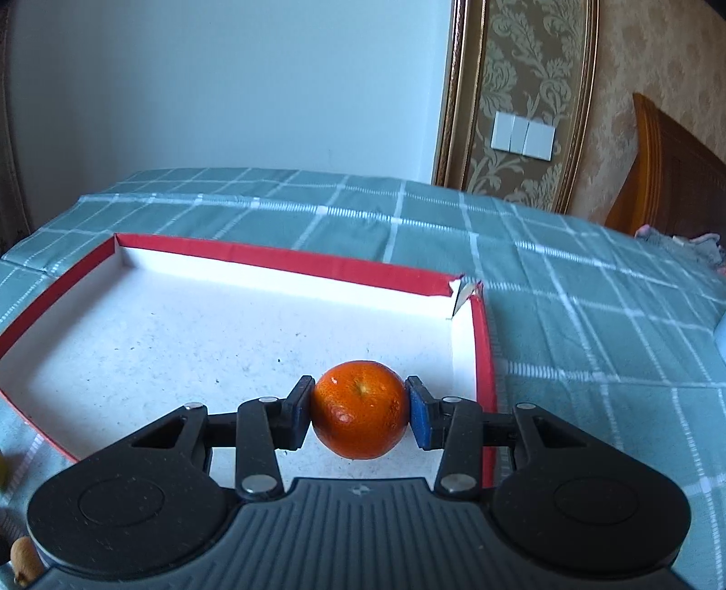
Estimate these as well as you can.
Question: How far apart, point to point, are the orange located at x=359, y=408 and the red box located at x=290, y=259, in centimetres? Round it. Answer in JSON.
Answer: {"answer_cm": 16}

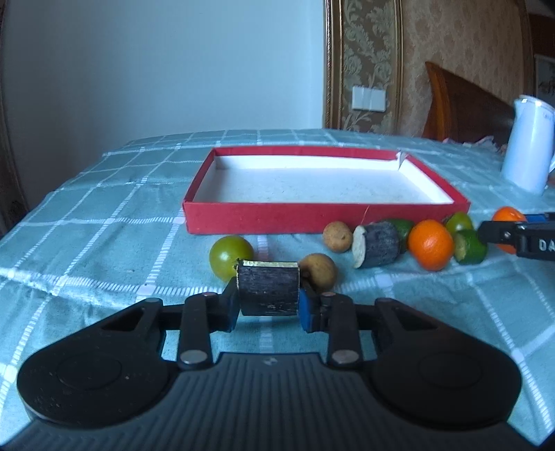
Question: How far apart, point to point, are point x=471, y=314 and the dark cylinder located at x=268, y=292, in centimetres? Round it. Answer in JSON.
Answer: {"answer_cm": 16}

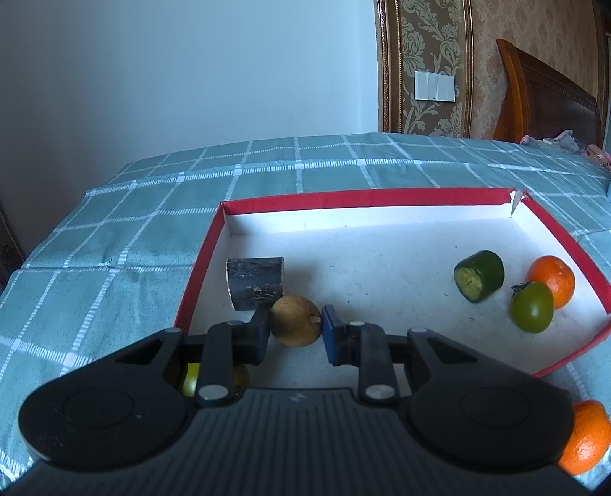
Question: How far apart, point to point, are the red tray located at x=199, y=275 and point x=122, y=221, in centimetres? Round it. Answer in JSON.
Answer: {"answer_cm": 21}

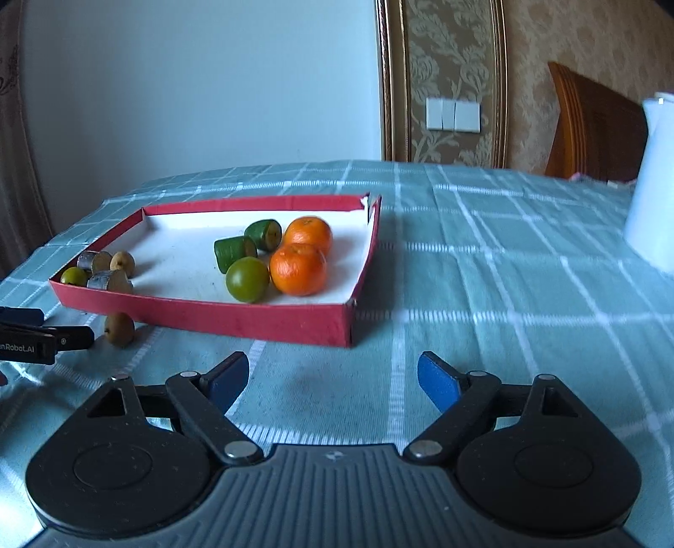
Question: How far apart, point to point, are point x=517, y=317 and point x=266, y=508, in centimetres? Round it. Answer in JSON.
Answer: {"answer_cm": 22}

